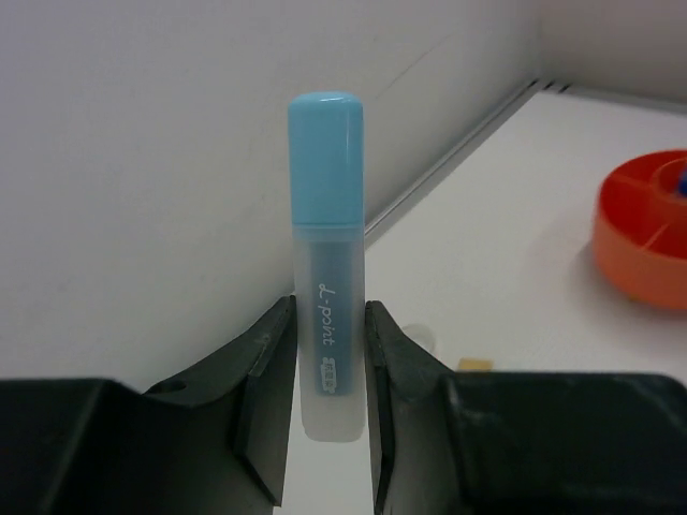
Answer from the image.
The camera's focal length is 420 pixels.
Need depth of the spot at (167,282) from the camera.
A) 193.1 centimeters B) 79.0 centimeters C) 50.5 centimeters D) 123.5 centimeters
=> C
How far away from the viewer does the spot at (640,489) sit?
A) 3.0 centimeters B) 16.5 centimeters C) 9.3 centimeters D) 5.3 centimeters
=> A
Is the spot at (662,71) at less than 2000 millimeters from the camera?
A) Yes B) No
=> A
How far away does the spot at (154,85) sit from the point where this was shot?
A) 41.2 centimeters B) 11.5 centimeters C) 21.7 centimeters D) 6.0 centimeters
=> A
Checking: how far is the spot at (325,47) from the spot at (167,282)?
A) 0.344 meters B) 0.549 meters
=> A
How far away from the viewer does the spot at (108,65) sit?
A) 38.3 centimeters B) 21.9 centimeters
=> A
